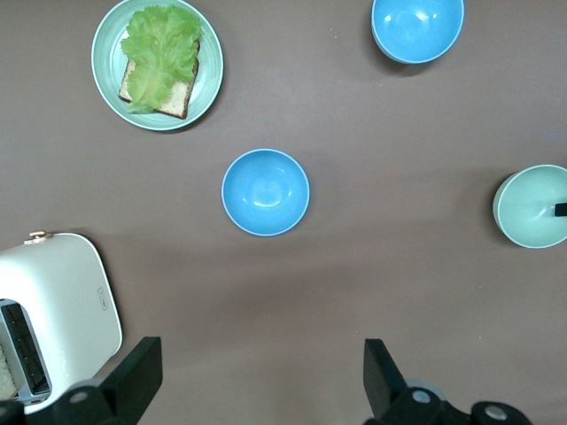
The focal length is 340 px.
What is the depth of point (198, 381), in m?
0.631
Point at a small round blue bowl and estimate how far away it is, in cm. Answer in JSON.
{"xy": [264, 181], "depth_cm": 56.2}
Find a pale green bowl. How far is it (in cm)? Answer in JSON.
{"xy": [526, 198], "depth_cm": 58.3}
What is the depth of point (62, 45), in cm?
53.7
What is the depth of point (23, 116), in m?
0.552
